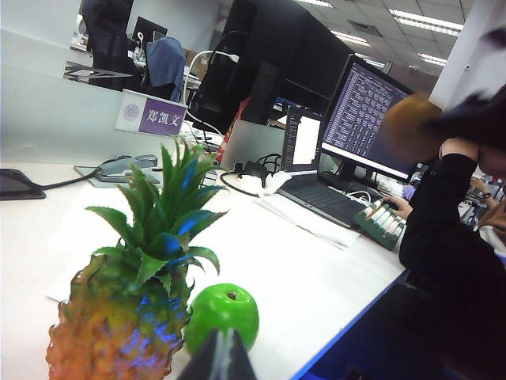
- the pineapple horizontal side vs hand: Left
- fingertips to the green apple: 11 in
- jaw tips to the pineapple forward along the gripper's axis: 4 in
